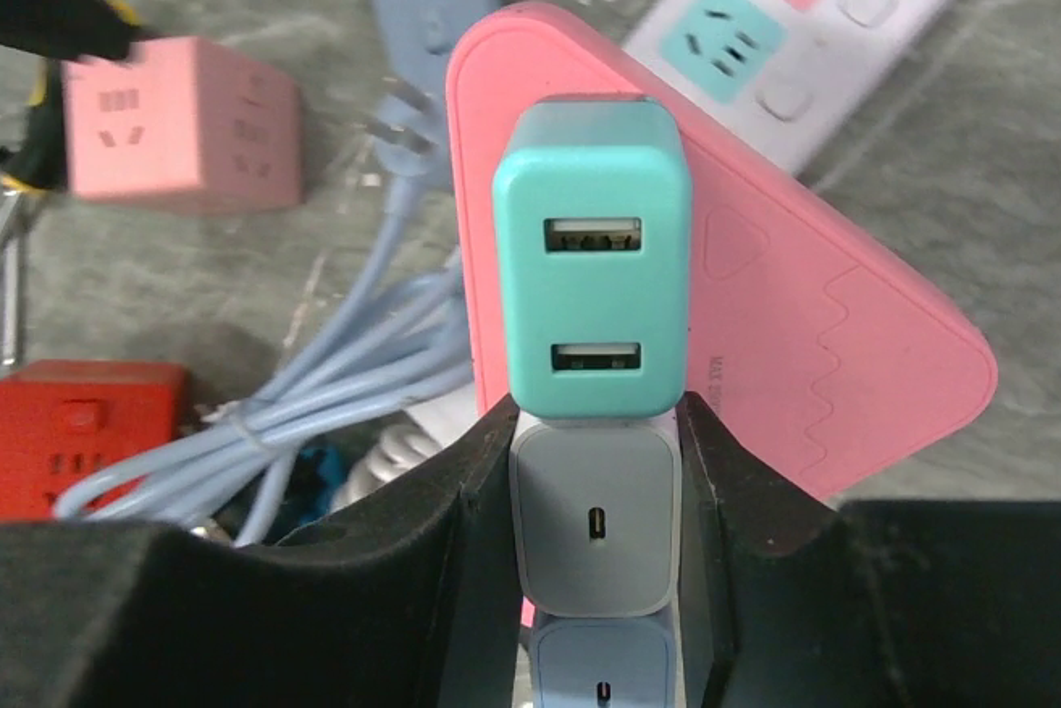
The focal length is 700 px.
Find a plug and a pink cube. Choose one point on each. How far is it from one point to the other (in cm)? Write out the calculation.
Plug: pixel (591, 175), depth ≈ 9.3 cm
Pink cube: pixel (183, 118), depth ≈ 26.2 cm
Offset in the image plane ≈ 17.5 cm
Depth offset = 26.2 − 9.3 = 16.9 cm
Straight-line distance = √(offset in the image plane² + depth offset²) = √(17.5² + 16.9²) = 24.3 cm
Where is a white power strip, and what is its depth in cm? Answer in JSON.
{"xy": [792, 13], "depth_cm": 24.6}
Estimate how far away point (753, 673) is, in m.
0.063
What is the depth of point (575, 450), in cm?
11.3
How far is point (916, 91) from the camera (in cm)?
26.7
